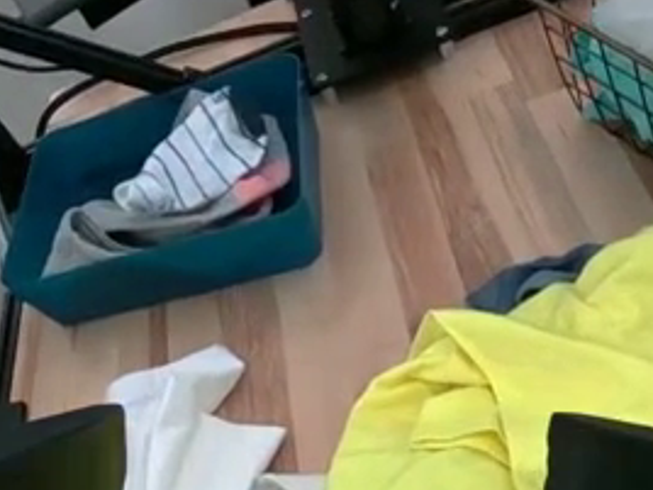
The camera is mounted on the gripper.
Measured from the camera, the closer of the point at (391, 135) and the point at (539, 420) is the point at (539, 420).
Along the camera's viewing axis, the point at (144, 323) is 61 centimeters out.
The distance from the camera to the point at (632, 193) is 55 centimeters.
